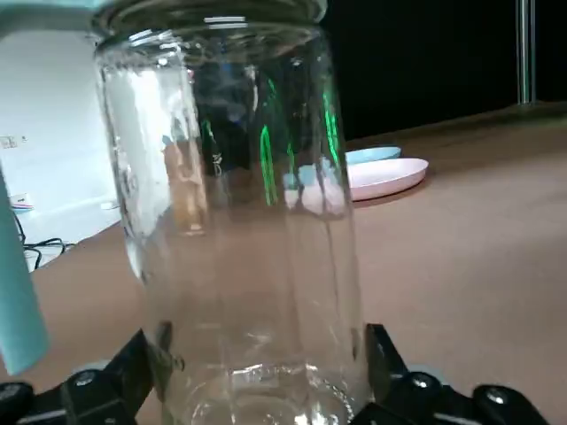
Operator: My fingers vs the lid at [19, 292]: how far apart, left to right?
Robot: That's 0.083 m left.
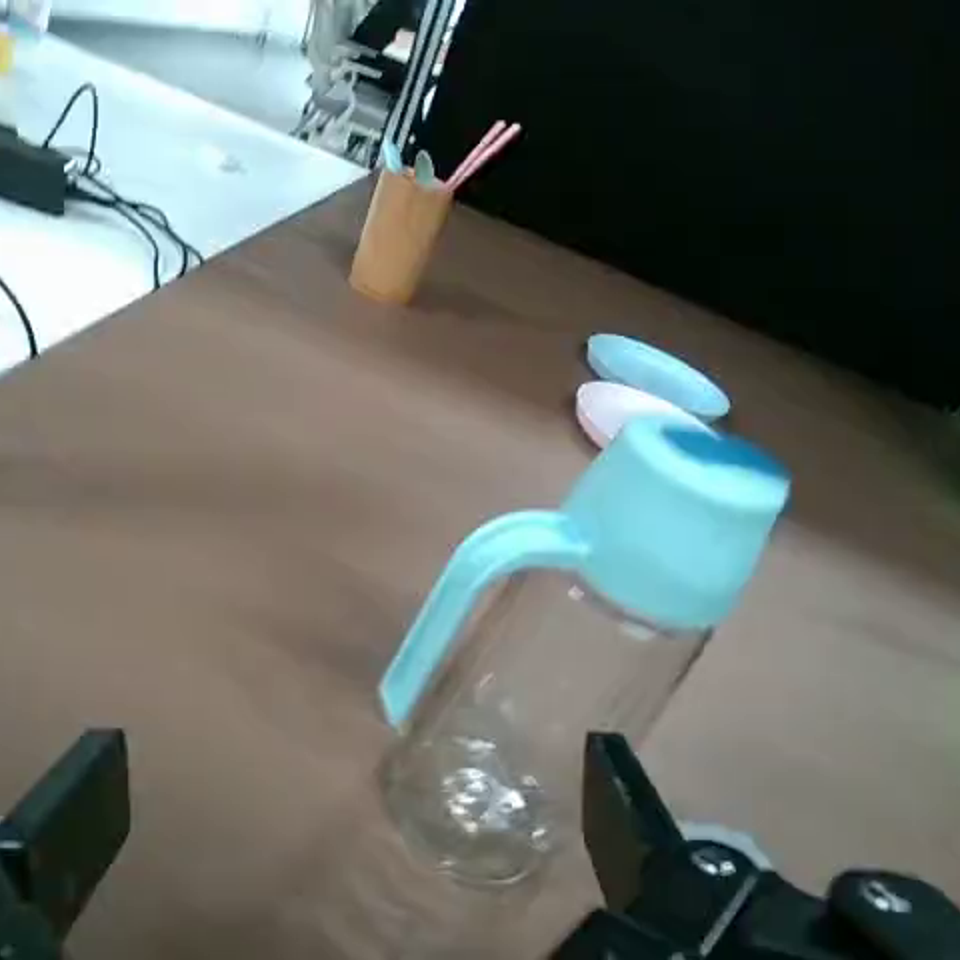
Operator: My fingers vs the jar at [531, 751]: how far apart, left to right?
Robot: That's 0.055 m right.
